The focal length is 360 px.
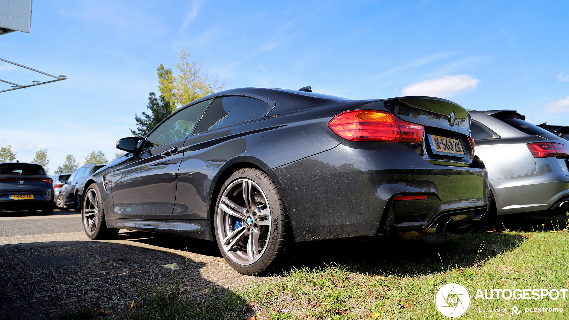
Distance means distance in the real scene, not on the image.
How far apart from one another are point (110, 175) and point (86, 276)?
214cm

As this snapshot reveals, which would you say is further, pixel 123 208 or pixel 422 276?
pixel 123 208

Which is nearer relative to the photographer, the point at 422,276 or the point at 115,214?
the point at 422,276

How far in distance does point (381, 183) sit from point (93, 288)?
1.99 metres

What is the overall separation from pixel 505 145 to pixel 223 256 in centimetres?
351

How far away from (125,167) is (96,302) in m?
2.48

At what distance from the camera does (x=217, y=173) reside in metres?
3.00

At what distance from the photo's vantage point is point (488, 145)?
14.5 feet

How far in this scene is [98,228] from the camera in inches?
183

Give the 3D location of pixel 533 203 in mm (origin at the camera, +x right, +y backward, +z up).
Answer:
(2803, -4109, -490)

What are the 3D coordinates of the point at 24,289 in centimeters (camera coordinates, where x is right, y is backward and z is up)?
(-169, -238, -85)

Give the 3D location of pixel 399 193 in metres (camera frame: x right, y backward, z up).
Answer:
(0.70, -2.22, -0.21)

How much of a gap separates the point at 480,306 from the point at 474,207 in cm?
99

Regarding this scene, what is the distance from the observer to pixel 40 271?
2.86m

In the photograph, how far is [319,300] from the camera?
211 centimetres

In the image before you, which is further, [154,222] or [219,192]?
[154,222]

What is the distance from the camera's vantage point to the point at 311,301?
2.11 metres

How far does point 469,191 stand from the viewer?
2.73m

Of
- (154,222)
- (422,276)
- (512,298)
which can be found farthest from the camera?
(154,222)

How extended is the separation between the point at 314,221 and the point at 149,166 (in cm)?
221

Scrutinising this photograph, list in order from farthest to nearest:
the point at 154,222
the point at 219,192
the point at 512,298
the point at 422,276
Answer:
the point at 154,222, the point at 219,192, the point at 422,276, the point at 512,298

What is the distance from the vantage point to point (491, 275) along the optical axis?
246cm

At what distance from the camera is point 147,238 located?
4.90 meters
